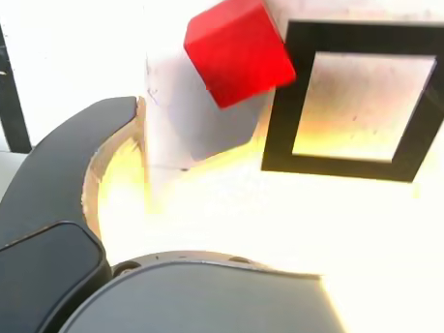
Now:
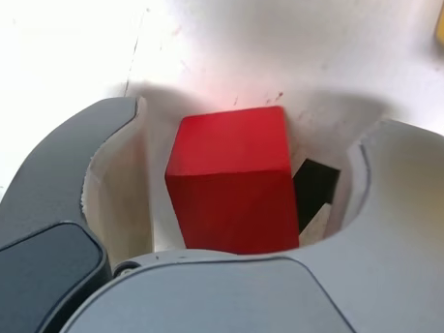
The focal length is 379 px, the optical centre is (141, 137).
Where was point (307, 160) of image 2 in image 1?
[290, 21]
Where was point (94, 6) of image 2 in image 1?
out of view
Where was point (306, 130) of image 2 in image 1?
out of view
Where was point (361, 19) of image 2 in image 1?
out of view
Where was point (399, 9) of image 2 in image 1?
out of view
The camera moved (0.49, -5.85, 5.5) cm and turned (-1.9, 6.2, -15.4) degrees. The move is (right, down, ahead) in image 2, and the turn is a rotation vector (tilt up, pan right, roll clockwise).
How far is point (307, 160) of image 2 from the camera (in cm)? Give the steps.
Match in image 1: (290, 21)
Lens distortion: small
Corrected for the turn = (290, 21) rotated by (1.9, -6.2, 15.4) degrees = (272, 49)
Shift in y = 49 - 160 = -111 px
Pixels from centre = 49 - 137 = -88 px
Depth = (focal length × move down - pixels from centre × move ahead) / shift = (379 × (-5.85) - (-88) × 5.5) / (-111) = (-2217.15 - (-484)) / (-111) = -1733.15 / (-111) = 15.6 cm
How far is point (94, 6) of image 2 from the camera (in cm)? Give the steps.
Match in image 1: out of view, so can't triangulate
Estimated depth ≈ 14.1 cm
